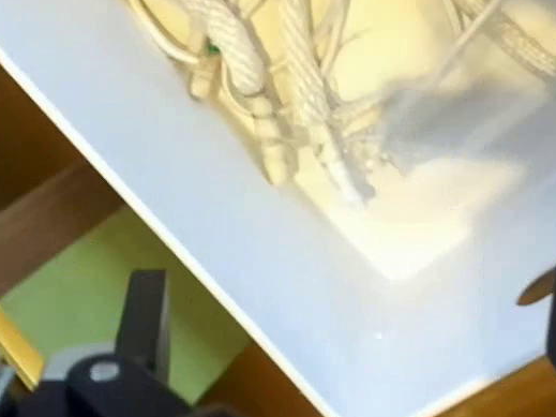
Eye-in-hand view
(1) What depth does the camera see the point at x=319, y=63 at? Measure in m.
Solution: 0.489
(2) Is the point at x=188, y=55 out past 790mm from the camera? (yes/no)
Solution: no
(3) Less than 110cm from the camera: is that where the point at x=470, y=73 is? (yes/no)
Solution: yes
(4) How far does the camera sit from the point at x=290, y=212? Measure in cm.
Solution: 48.5
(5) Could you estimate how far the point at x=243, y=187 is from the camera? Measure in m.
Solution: 0.465
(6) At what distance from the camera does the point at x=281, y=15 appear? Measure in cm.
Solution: 48.3
